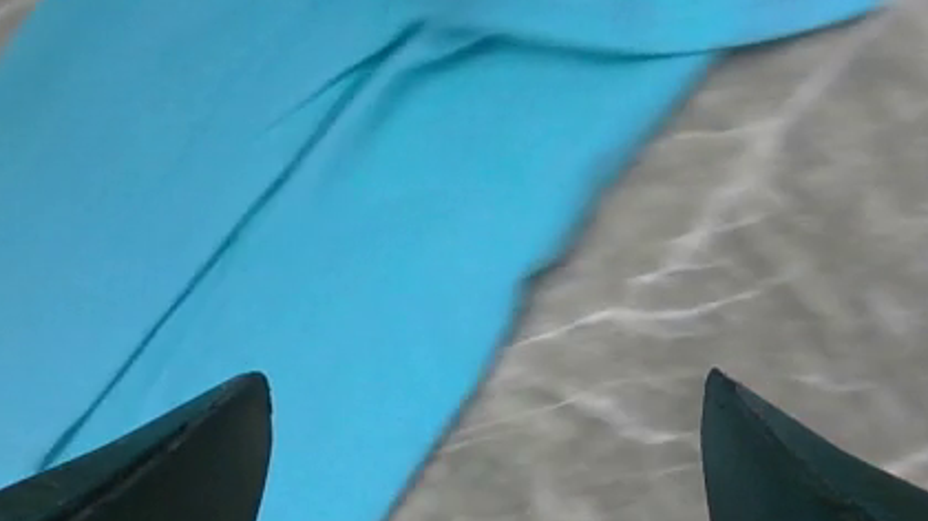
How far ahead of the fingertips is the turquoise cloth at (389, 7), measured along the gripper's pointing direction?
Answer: Roughly 7.5 in
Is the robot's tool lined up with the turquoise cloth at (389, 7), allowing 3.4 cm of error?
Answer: No
